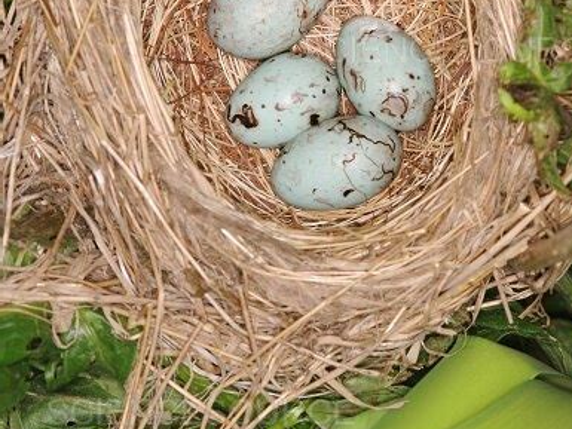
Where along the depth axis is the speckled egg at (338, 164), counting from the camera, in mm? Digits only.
378
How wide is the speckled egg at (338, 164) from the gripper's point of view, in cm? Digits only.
1.8
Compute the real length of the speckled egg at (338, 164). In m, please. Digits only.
0.028
